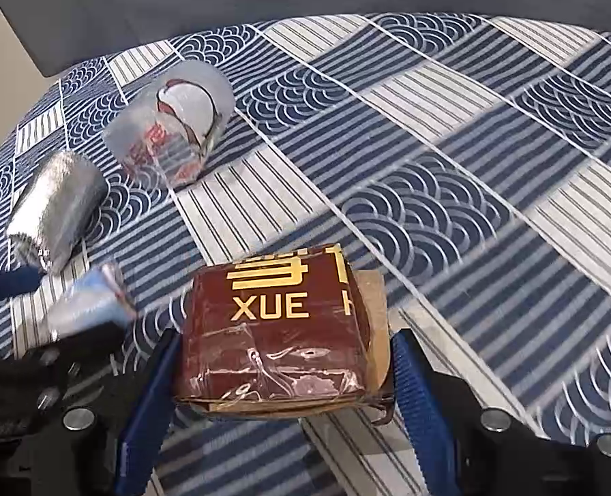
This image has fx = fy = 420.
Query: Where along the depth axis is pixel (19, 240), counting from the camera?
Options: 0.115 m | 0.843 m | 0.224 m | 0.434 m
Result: 0.224 m
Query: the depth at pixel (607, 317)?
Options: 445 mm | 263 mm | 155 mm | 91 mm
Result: 155 mm
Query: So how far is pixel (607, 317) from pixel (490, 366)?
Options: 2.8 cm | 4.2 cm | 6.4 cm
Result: 6.4 cm
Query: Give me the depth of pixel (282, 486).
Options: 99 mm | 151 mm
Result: 151 mm
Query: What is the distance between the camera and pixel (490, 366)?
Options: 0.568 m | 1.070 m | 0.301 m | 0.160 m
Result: 0.160 m
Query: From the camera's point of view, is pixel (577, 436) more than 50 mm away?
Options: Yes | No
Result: Yes
